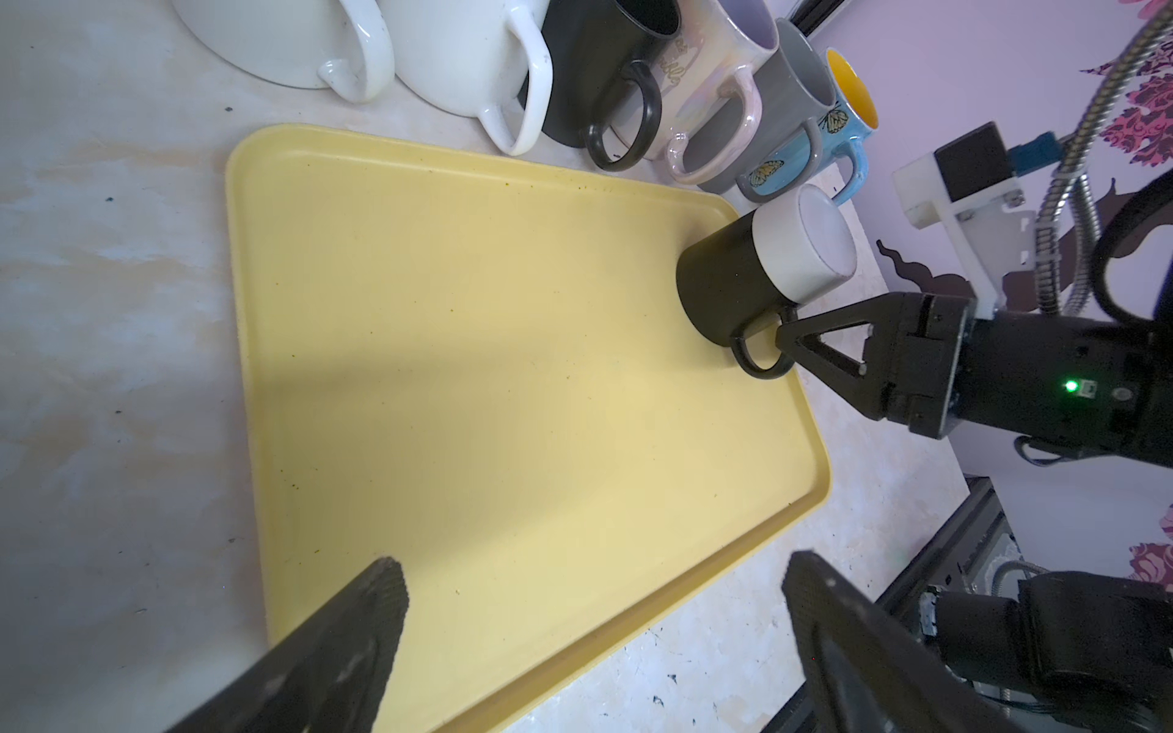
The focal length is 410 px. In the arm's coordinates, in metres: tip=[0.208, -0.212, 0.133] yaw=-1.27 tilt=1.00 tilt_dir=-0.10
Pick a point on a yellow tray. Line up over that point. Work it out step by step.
Yellow tray: at (503, 423)
Spot straight below the gripper: (452, 566)
Offset right in the image ≈ 0.018 m
Offset up in the image ≈ 0.065 m
Image right, in the arm's axes = (cos(yaw), sin(yaw)) = (cos(-1.27), sin(-1.27)) = (0.296, -0.955)
Image up, in the arm's axes = (-sin(yaw), cos(yaw)) = (0.955, 0.296)
Move = offset right × image right + offset up × image up = 0.018 × (0.296, -0.955) + 0.065 × (0.955, 0.296) = (0.067, 0.002) m
Target = tip + move = (0.208, -0.212) + (0.067, 0.002) = (0.275, -0.210) m
Distance to move = √(0.067² + 0.002²) = 0.067 m
Lined up already (within 0.02 m)? 0.067 ≥ 0.02, so no
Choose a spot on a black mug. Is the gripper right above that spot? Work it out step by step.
Black mug: at (605, 36)
Spot straight below the gripper: (452, 566)
Offset right in the image ≈ 0.032 m
Offset up in the image ≈ 0.268 m
Image right, in the arm's axes = (cos(yaw), sin(yaw)) = (cos(-1.27), sin(-1.27)) = (0.296, -0.955)
Image up, in the arm's axes = (-sin(yaw), cos(yaw)) = (0.955, 0.296)
Move = offset right × image right + offset up × image up = 0.032 × (0.296, -0.955) + 0.268 × (0.955, 0.296) = (0.265, 0.049) m
Target = tip + move = (0.208, -0.212) + (0.265, 0.049) = (0.473, -0.163) m
Distance to move = √(0.265² + 0.049²) = 0.269 m
Lined up (within 0.02 m)? 0.269 ≥ 0.02, so no
